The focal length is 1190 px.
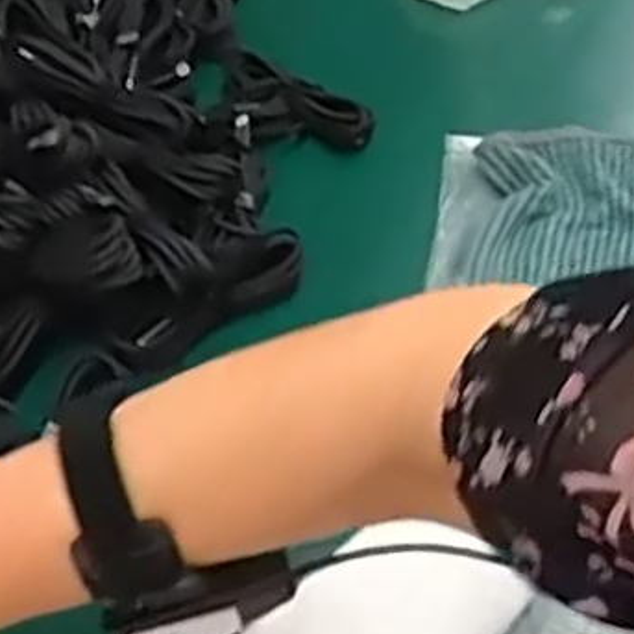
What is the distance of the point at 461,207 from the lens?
636mm

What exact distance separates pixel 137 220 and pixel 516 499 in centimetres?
32.9

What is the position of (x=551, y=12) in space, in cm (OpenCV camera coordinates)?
(16.0, -20.8, 79.4)

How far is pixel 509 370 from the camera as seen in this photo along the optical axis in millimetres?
337

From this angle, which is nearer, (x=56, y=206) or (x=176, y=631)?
(x=176, y=631)

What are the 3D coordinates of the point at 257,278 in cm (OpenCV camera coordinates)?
(-3.0, -2.0, 61.0)

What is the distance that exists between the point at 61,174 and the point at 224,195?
8.5 cm

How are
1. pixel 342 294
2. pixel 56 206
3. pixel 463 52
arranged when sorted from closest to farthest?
1. pixel 56 206
2. pixel 463 52
3. pixel 342 294

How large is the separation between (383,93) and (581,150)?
251 millimetres

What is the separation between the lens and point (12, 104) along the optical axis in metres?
0.668

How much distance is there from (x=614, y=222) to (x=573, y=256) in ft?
0.100

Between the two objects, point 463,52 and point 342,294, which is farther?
point 342,294

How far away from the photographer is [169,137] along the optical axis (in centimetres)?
65.6

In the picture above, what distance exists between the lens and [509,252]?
638mm

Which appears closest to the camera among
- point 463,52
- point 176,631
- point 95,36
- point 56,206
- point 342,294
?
point 176,631

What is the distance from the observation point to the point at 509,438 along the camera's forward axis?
33.2 centimetres

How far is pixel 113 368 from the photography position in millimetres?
578

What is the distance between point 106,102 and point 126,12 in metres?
0.103

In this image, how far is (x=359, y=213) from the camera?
932 millimetres

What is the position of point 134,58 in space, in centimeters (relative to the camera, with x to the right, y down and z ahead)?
(-11.2, -15.9, 72.4)

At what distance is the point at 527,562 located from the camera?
34.1cm

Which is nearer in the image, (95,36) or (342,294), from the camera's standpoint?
(95,36)

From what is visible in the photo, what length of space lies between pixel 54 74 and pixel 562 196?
11.36 inches
